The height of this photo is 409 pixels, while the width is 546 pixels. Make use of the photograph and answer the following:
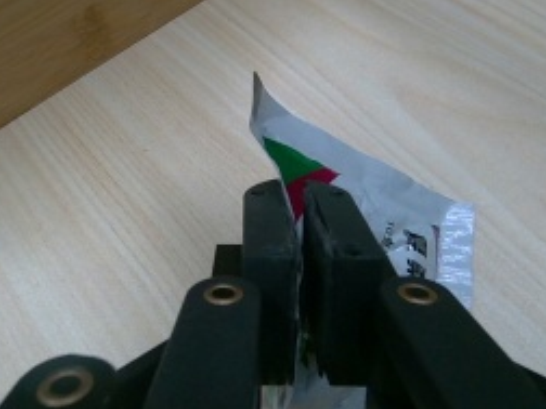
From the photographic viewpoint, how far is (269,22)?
180mm

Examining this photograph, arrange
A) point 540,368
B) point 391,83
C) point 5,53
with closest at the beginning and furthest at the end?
1. point 540,368
2. point 5,53
3. point 391,83

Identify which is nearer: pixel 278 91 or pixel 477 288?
pixel 477 288

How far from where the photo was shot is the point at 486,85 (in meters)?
0.164

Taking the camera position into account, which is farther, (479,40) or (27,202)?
(479,40)

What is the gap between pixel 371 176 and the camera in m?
0.124

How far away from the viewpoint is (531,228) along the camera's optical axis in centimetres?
13.9

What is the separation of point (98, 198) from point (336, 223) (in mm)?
90

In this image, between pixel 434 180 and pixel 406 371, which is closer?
pixel 406 371

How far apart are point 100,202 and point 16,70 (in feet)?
0.173

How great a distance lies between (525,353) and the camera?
0.404ft

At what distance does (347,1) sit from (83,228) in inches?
5.16

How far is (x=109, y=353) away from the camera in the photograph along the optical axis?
0.407ft

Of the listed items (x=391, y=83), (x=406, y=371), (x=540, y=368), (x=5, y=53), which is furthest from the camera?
(x=391, y=83)

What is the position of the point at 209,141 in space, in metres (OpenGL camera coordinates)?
(-0.021, 0.021, -0.155)

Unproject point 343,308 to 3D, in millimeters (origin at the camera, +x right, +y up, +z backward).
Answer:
(11, -17, -76)

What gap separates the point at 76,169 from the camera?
0.493 ft

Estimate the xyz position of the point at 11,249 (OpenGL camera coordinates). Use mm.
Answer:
(-78, -14, -138)

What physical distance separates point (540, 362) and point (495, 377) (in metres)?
0.083

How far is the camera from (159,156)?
152 mm

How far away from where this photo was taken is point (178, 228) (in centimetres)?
14.1

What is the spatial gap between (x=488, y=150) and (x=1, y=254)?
15.4cm

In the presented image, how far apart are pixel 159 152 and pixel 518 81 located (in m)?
0.126
